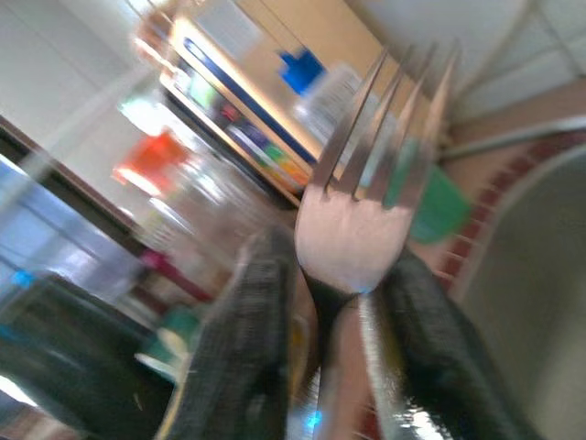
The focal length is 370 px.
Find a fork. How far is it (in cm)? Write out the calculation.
Pixel: (351, 237)
Edge pixels: (297, 223), (404, 241)
Span in pixels = √((404 − 297)² + (241 − 223)²) = 109 px
Actual span ≈ 2.3 cm
Depth = focal length × actual span ÷ span in pixels = 370 × 2.3 ÷ 109 = 7.8 cm
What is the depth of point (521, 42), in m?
0.34
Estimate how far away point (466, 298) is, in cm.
29.1
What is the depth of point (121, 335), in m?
0.49
